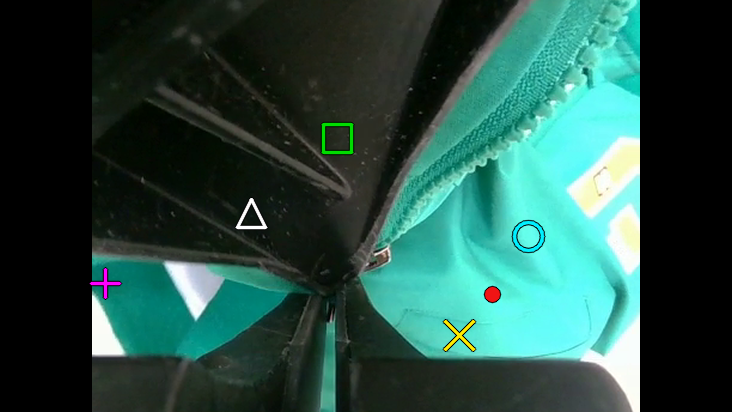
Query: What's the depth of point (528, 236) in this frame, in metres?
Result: 0.204
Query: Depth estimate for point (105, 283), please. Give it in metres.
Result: 0.240
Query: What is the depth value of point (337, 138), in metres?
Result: 0.079
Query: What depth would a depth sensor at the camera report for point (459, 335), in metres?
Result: 0.196
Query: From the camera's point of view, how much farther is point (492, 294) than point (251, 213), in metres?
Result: 0.117
